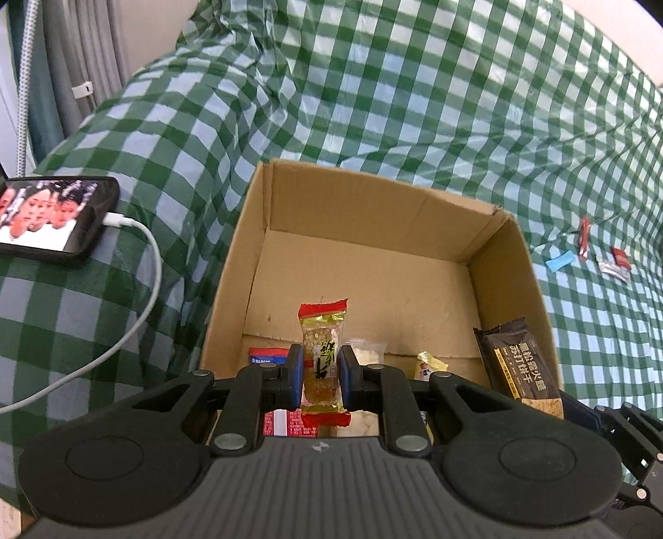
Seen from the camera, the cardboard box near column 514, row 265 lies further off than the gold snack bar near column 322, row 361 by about 136 millimeters.
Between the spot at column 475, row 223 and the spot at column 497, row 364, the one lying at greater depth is the spot at column 475, row 223.
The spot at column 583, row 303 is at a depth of 396 millimeters.
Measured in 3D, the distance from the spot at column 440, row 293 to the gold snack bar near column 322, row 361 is 239 millimeters.
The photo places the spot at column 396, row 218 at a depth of 315 millimeters.
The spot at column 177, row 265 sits 256 millimeters from the camera.
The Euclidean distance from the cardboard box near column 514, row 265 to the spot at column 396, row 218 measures 138 millimeters.
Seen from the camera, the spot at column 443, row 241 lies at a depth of 336 millimeters.
